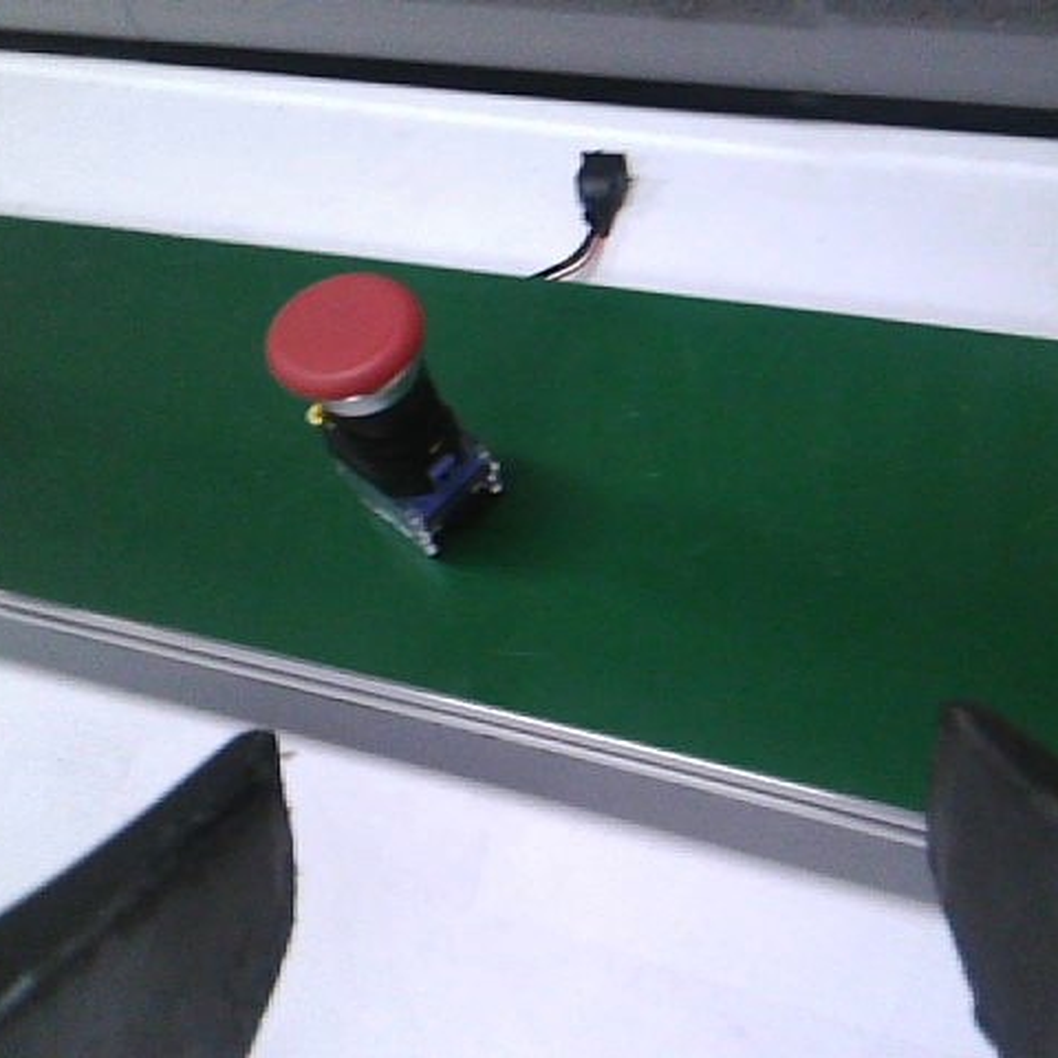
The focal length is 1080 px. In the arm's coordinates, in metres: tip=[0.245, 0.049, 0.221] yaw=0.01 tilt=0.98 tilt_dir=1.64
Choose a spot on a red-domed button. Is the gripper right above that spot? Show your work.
Red-domed button: at (347, 336)
Going straight down, the gripper lands at: (684, 1039)
Offset right in the picture ≈ -0.063 m
Offset up in the picture ≈ 0.127 m
Picture right, in the arm's axes = (cos(yaw), sin(yaw)) = (cos(0.01), sin(0.01)) = (1.000, 0.010)
Picture up, in the arm's axes = (-sin(yaw), cos(yaw)) = (-0.010, 1.000)
Move = offset right * picture right + offset up * picture up = -0.063 * (1.000, 0.010) + 0.127 * (-0.010, 1.000) = (-0.064, 0.126) m
Target = tip + move = (0.245, 0.049) + (-0.064, 0.126) = (0.181, 0.175) m
Distance to move = sqrt((-0.064)^2 + 0.126^2) = 0.141 m
Lined up (within 0.02 m)? 0.141 >= 0.02, so no
